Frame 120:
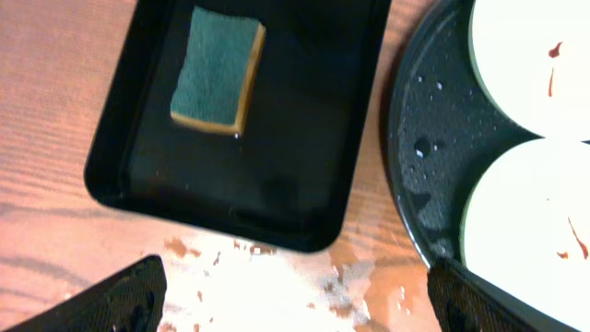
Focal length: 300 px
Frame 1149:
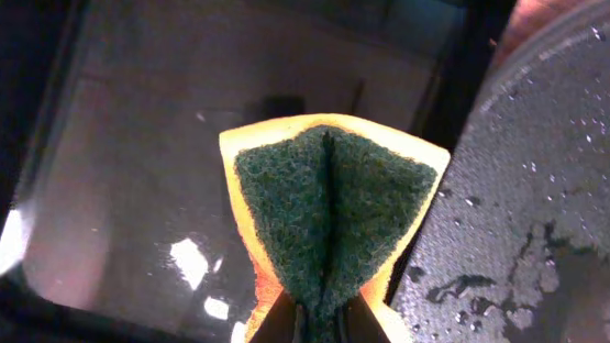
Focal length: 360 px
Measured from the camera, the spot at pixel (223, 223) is 18.8 cm away.
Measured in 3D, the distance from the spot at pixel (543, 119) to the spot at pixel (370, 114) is 10.2 cm.
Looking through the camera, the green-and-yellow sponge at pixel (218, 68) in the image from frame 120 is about 23.2 cm away.
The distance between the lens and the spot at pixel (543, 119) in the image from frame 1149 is 19.6 cm.
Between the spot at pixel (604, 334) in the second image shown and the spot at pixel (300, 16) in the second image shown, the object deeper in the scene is the spot at pixel (604, 334) in the second image shown.
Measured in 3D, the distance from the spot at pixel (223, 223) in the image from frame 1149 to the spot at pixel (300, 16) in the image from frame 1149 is 11.2 cm.
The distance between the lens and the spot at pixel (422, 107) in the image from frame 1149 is 18.7 cm.
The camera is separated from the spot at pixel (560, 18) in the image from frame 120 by 26.8 cm.
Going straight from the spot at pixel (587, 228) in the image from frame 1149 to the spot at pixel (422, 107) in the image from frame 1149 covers 13.3 cm.
